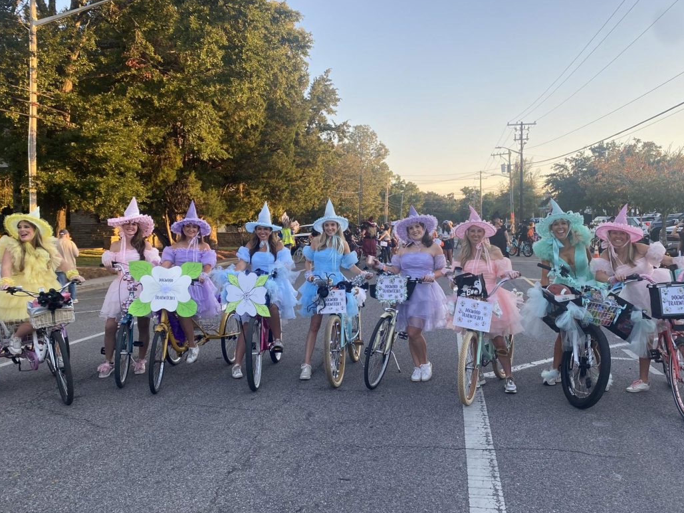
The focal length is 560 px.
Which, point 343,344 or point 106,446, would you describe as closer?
point 106,446

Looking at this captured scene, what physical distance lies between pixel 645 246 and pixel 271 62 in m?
18.3

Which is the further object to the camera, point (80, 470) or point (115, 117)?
point (115, 117)

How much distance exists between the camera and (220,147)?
23.1 metres

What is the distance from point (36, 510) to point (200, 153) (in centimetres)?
1972

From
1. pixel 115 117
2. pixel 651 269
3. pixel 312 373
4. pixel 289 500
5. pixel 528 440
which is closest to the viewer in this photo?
pixel 289 500

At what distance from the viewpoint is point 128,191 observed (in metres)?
19.4

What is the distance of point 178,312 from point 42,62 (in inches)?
565

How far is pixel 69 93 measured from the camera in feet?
59.2

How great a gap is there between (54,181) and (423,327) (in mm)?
15541

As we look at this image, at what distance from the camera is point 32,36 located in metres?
16.1

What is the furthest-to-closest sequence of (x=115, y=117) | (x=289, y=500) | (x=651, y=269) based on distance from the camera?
(x=115, y=117), (x=651, y=269), (x=289, y=500)

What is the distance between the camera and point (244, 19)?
1954 centimetres

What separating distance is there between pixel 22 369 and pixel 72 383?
200cm

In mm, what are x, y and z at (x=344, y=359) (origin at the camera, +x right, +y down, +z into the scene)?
(32, 1132, 6202)

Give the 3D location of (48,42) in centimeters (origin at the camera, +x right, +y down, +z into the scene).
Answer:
(-867, -633, 1704)

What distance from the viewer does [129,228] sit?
6690 millimetres

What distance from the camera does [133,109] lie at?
19.5 meters

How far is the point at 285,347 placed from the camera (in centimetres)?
820

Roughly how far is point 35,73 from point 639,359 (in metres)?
17.2

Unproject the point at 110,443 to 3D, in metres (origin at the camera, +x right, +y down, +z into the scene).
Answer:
(-1.82, 1.47, 4.50)

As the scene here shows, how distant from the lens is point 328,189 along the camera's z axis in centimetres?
4412

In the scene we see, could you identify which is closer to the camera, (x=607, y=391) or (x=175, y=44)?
(x=607, y=391)
